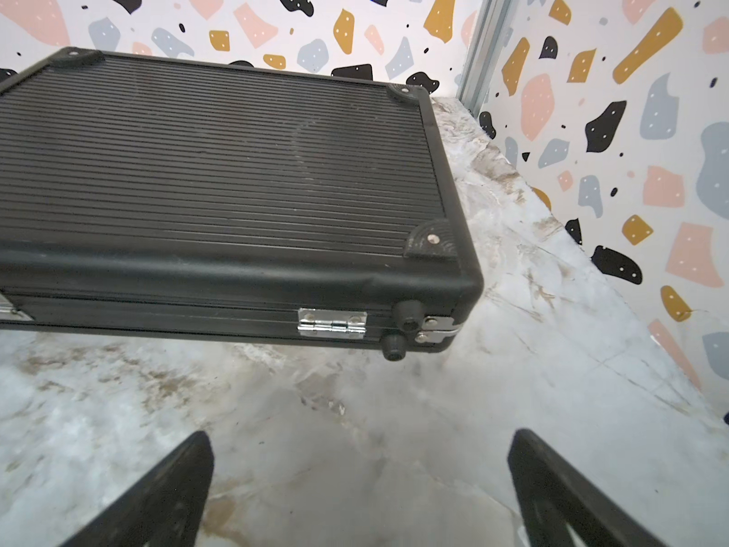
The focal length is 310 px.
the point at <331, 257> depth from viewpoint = 13.7 cm
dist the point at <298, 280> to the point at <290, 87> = 17.0 cm
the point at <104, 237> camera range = 13.0 cm
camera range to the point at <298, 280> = 13.3 cm
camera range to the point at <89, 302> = 13.9 cm
